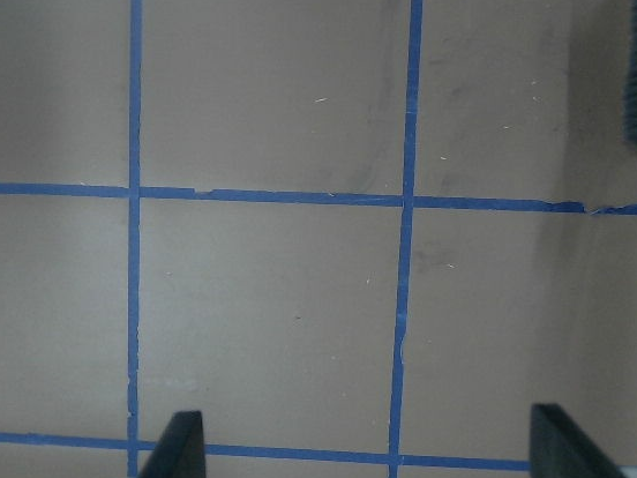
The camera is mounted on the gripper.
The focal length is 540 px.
Q: What depth would a depth sensor at the camera report for the surface at (x=214, y=188)?
A: Approximately 47.8 centimeters
Q: What depth would a depth sensor at the camera report for the surface at (x=237, y=477)?
A: Approximately 50.9 centimeters
Q: What depth would a depth sensor at the camera report for the surface at (x=29, y=469)?
A: Approximately 51.9 centimeters
Q: What depth would a depth sensor at the camera report for the surface at (x=342, y=59)?
A: Approximately 45.9 centimeters
Q: What depth would a depth sensor at the camera report for the surface at (x=274, y=368)?
A: Approximately 49.5 centimeters
Q: What depth would a depth sensor at the camera report for the surface at (x=504, y=186)?
A: Approximately 46.4 centimeters
Q: What's the depth of the surface at (x=235, y=458) in this frame?
A: Approximately 50.7 centimeters
Q: If you measured straight from the surface at (x=214, y=188) to the surface at (x=504, y=186) with a ruler, what would you get?
A: Approximately 25.6 centimeters
